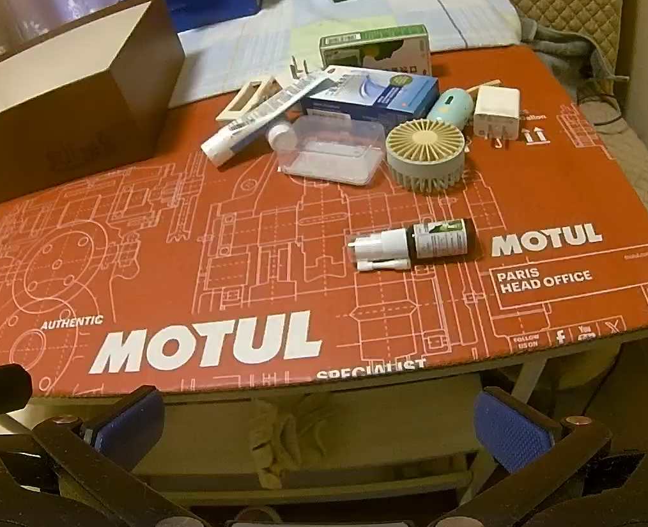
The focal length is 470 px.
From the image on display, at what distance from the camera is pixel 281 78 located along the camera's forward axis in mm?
497

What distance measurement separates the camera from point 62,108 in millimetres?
425

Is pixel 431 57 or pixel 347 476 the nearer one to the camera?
pixel 431 57

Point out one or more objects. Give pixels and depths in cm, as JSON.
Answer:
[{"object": "white charger", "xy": [496, 112], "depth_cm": 39.1}, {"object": "open brown box", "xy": [65, 135], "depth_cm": 45.1}, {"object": "small spray bottle", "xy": [410, 243], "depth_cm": 32.4}, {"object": "round hand fan", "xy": [426, 154], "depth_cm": 35.7}, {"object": "white tube", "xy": [250, 125], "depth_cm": 43.2}, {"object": "blue carton", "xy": [372, 93], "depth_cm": 41.7}]

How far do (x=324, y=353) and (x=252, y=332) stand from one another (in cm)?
5.4

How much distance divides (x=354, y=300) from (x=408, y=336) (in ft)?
0.15

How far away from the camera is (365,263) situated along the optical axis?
1.105 ft

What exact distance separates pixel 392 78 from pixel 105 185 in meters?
0.32

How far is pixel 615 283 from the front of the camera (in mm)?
291

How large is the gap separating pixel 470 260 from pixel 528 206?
0.245 ft

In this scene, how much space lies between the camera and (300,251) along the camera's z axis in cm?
36.4

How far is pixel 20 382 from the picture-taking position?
165mm

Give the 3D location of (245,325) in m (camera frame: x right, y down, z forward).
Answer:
(-0.055, 0.043, 0.330)

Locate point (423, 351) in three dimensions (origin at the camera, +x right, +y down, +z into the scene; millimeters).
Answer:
(62, 55, 292)

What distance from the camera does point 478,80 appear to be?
0.47 m

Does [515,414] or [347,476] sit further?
[347,476]

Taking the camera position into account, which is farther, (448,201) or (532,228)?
(448,201)

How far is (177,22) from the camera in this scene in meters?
0.70
